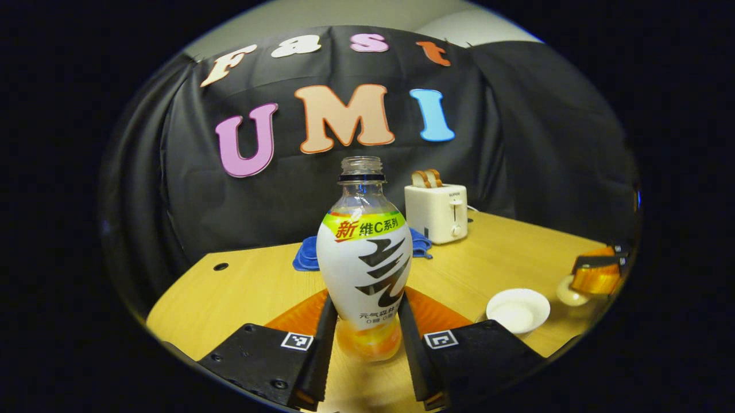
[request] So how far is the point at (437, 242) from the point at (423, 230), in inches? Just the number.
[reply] 2.4
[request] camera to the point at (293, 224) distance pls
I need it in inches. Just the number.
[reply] 24.8
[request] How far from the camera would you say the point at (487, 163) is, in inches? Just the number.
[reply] 27.8
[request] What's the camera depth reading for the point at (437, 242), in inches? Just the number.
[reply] 18.0
